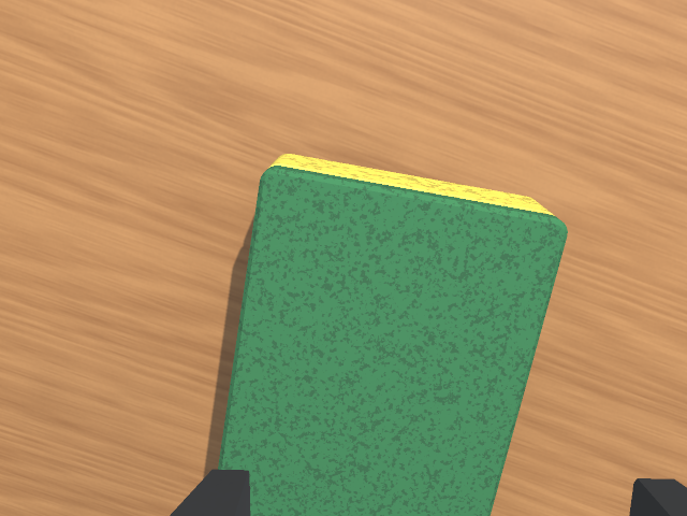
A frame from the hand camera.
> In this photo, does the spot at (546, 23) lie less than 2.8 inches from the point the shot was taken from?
no
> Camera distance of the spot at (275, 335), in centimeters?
Maybe 14.9 centimeters.
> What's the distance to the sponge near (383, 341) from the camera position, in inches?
Approximately 5.8 inches.
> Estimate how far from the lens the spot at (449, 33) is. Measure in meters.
The spot at (449, 33) sits about 0.157 meters away.
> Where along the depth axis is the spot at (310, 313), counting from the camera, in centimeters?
It's about 14.7 centimeters away.
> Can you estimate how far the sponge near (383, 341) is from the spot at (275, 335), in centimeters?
Looks like 2.4 centimeters.
